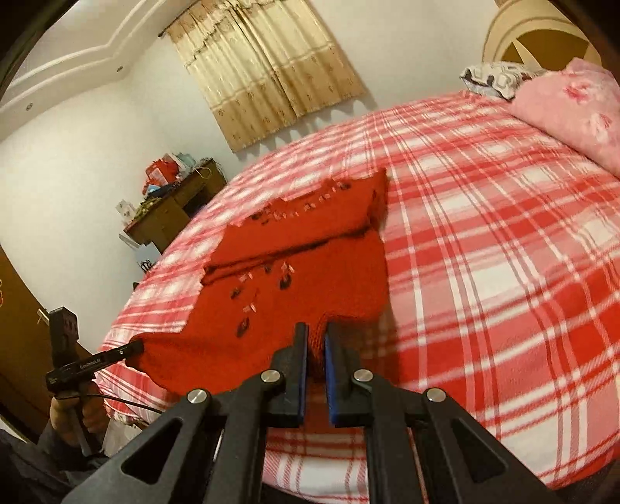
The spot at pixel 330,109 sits 1.9m from the camera.
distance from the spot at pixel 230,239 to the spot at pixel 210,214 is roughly 0.5m
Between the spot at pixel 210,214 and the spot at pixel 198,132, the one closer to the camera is the spot at pixel 210,214.
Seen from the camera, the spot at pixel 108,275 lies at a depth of 1.6m.
